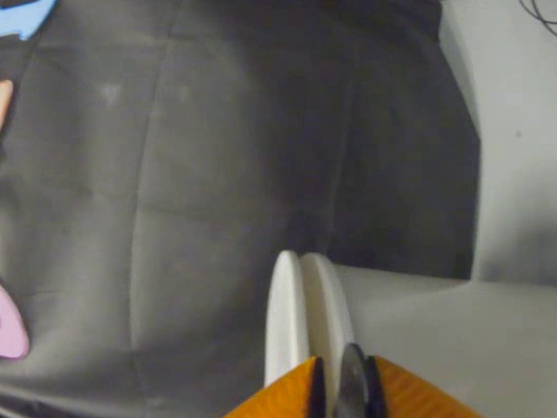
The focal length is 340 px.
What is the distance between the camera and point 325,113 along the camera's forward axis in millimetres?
558

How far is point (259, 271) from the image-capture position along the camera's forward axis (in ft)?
1.904

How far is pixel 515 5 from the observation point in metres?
0.402

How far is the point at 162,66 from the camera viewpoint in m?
0.535

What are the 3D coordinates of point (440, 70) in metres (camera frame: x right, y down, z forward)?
(0.319, -0.334, 0.586)

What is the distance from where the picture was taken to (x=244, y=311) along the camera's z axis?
1.935 ft

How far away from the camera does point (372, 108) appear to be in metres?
0.564

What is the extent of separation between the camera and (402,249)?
56.8cm

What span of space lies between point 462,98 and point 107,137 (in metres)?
0.697

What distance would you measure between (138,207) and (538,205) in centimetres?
64.1

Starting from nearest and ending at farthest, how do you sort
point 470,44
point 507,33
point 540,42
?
point 540,42 → point 507,33 → point 470,44

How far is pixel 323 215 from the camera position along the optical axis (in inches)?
22.64

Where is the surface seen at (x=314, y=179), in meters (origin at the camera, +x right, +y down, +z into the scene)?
(0.059, -0.058, 0.568)

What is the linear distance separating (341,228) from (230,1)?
54.1 cm

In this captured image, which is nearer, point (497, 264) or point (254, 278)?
point (497, 264)

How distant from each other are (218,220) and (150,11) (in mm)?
493
